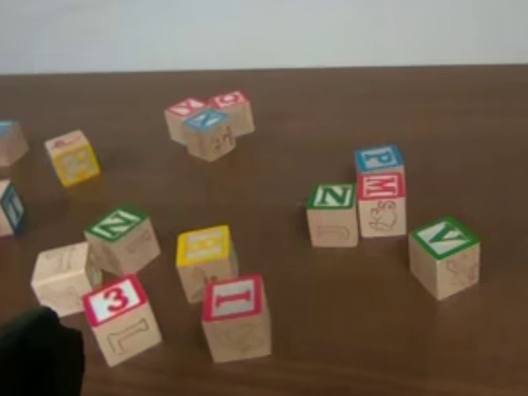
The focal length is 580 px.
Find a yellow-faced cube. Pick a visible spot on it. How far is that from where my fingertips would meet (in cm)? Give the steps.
Where the fingertips would meet: pixel (348, 344), depth ≈ 9.5 cm
Yellow-faced cube: pixel (70, 149), depth ≈ 46.9 cm
Forward = object depth - fingertip depth = 46.9 - 9.5 = 37.4 cm
Right of the fingertips ≈ -22.5 cm
Down from the fingertips ≈ -2.0 cm
Total distance = √(forward² + right² + down²) = √(37.4² + (-22.5)² + (-2.0)²) = 43.7 cm
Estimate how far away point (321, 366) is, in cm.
29.9
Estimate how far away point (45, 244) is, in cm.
41.1
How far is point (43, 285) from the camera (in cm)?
33.1
